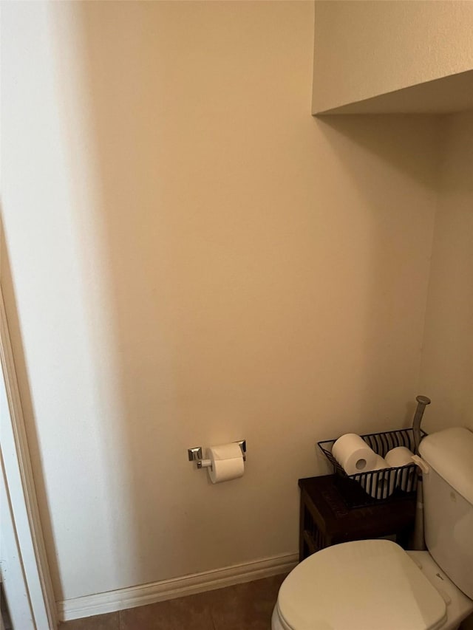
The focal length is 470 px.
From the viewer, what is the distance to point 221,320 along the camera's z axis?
60.0 inches

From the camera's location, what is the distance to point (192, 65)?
1305mm

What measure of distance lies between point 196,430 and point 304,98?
112cm

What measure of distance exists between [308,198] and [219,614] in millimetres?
1529

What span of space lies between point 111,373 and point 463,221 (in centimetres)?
121

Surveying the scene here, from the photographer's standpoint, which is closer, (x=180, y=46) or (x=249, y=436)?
(x=180, y=46)

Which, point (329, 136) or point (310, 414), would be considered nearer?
point (329, 136)

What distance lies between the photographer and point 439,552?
1414 mm

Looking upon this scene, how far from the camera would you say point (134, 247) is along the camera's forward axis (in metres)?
1.40

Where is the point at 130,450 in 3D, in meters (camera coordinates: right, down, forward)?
(-0.36, 0.46, 1.58)

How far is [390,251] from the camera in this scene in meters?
1.60

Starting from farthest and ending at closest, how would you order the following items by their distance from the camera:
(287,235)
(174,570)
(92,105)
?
(174,570) → (287,235) → (92,105)

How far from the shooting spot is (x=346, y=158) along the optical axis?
4.86ft

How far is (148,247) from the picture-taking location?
4.62 feet

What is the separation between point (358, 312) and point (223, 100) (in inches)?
32.2

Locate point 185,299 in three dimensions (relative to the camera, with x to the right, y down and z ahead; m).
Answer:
(-0.16, -0.05, 1.48)

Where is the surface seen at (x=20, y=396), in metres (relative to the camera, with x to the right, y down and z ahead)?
(-0.67, 0.25, 1.45)

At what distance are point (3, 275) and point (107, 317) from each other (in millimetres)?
311

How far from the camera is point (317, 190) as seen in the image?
1.49 metres

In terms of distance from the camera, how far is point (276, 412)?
1.68 m

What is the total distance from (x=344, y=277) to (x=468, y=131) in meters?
0.57

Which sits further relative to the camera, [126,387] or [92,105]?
[126,387]

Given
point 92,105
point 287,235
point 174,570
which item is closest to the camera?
point 92,105
